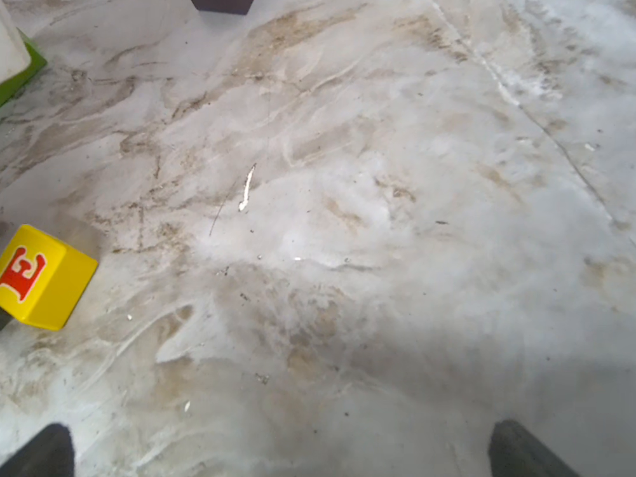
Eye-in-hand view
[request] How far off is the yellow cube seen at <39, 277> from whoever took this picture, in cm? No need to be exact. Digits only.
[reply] 16
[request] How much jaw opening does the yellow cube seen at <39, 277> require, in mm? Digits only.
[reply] 33
